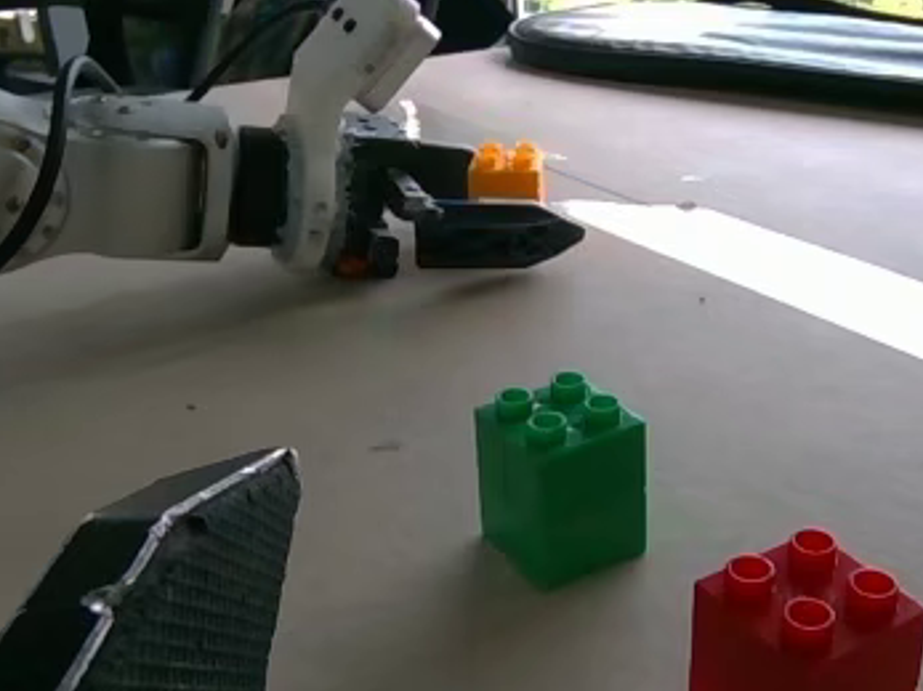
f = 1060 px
Prompt: How far does the green cube at [562, 482] lie from the point of view of this shot, in centimeters?
Response: 24.5 cm

Prompt: The green cube at [562, 482]: how wide, in centimeters?
Response: 4.2 cm

Prompt: What is the distance between the green cube at [562, 482] and the red cube at [804, 668], measured point to point, in centimeters?
Response: 8.3 cm

Prompt: What is the distance between the camera and the red cube at [804, 668], in centimeters?
Response: 17.7 cm

